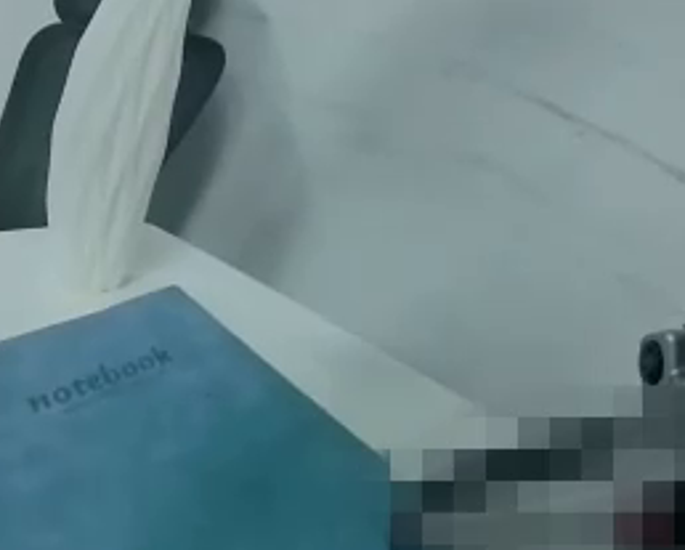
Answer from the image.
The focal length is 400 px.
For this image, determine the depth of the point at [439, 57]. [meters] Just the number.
0.510
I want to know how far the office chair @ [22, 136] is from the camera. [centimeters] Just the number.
63.0
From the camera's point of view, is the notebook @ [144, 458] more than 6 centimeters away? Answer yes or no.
yes
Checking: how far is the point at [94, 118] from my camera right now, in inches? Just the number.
8.4
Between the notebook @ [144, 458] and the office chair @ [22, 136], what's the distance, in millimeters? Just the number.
793
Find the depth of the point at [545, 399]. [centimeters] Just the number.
47.5
